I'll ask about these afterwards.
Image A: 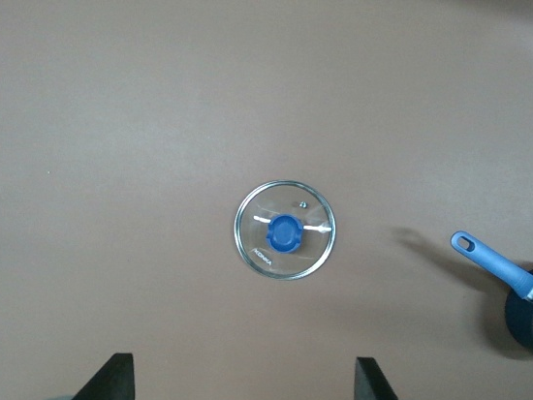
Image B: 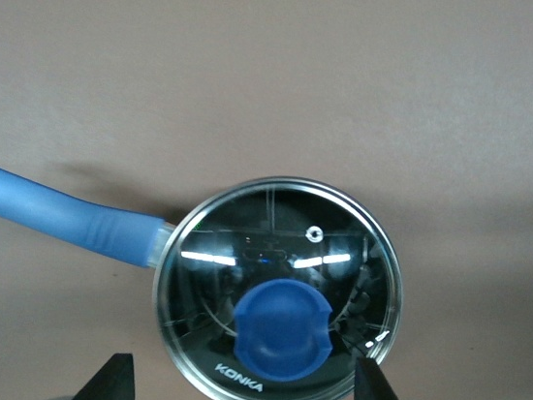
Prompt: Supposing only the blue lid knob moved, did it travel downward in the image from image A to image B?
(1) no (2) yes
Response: 2

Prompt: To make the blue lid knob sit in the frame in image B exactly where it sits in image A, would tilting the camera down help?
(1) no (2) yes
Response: 2

